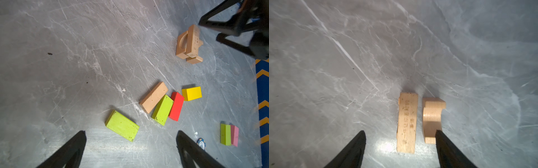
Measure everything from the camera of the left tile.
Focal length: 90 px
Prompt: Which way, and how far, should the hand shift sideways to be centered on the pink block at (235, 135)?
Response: Right: 35.9 centimetres.

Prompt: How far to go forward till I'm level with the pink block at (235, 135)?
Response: Approximately 14.7 centimetres.

